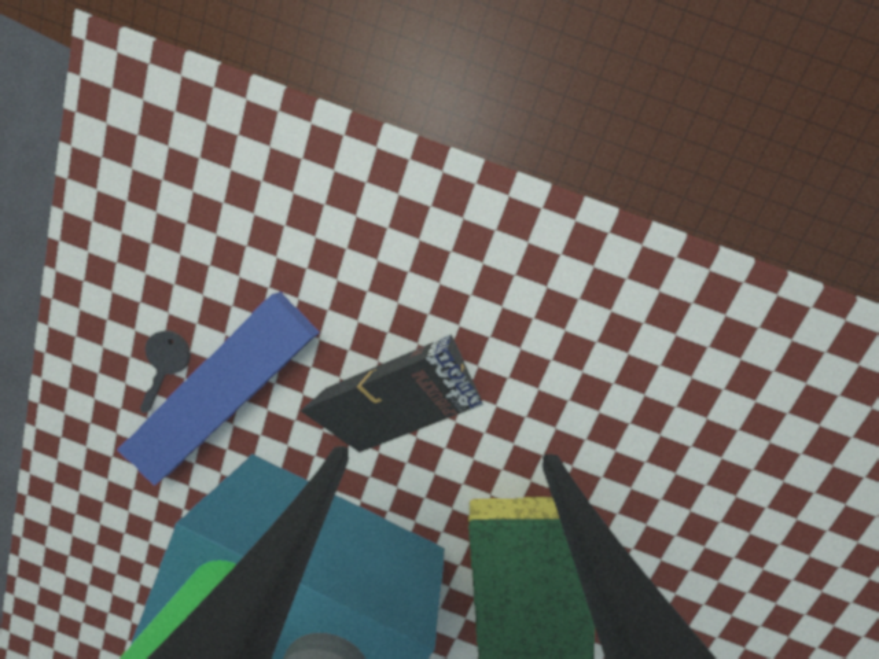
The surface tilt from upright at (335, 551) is 0°.
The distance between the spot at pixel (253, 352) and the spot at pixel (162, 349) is 65 mm.
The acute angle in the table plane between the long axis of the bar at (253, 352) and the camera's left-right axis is 42°.
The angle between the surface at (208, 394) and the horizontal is 0°.
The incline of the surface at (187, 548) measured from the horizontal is 0°.
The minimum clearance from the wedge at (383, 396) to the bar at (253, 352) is 27 mm.
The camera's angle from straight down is 13°.
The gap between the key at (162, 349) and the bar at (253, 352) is 5 mm.
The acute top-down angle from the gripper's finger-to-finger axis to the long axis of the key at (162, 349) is 71°.
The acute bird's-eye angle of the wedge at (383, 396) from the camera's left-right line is 25°.
